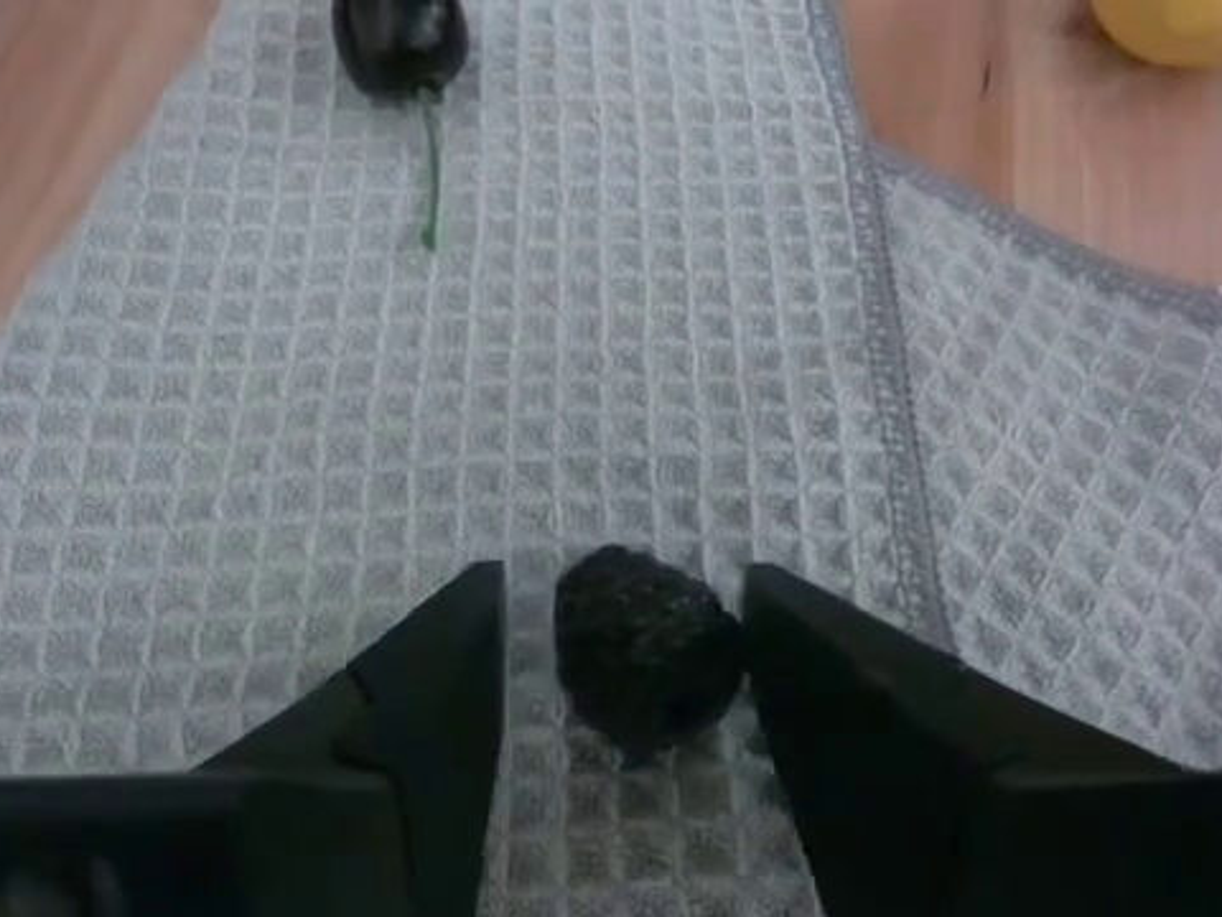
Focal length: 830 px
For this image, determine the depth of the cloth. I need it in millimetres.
It's roughly 132 millimetres from the lens.
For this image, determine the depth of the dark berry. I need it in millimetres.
It's roughly 99 millimetres from the lens.
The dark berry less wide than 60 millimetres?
Yes.
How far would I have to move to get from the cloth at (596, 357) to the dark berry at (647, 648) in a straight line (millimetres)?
51 millimetres or so.
